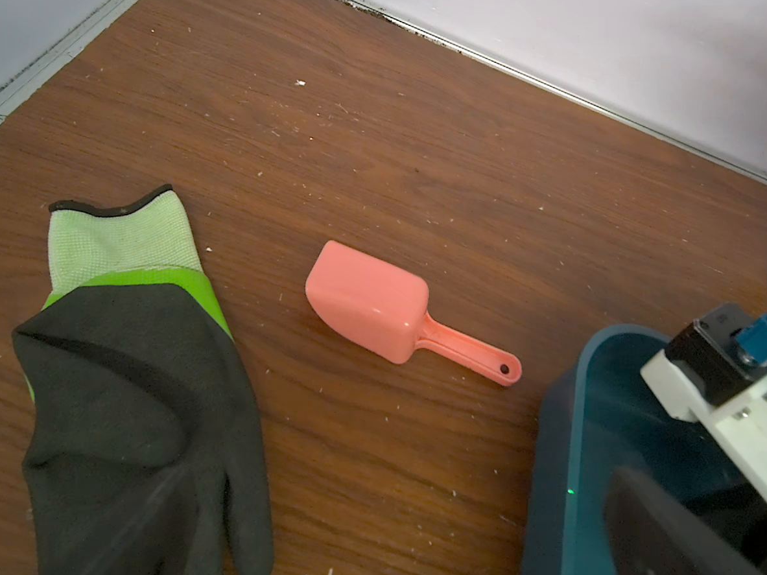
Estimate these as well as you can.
What advance is still needed to bring the fingertips level with the glove?
1: 4 inches 2: 1 inch 3: 2 inches 4: 9 inches
1: 4 inches
Does aligning the hand with the glove involve moving right?
1: Yes 2: No
2: No
